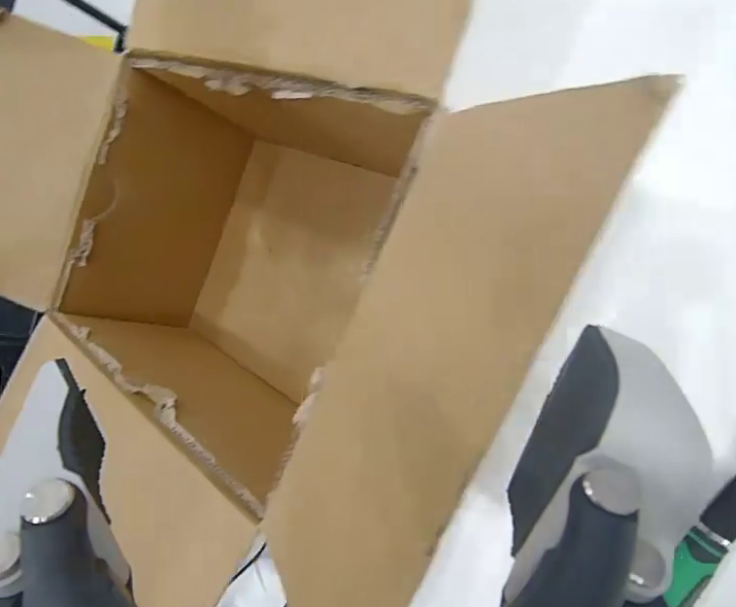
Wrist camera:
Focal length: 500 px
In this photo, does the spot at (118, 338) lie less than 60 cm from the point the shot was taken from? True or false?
true
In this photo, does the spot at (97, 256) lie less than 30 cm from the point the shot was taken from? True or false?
false
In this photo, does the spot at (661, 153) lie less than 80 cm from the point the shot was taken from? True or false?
true
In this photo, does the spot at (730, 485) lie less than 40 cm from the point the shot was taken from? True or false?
true
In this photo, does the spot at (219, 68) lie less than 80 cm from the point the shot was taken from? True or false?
true
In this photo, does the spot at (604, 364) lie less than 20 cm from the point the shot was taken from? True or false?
true
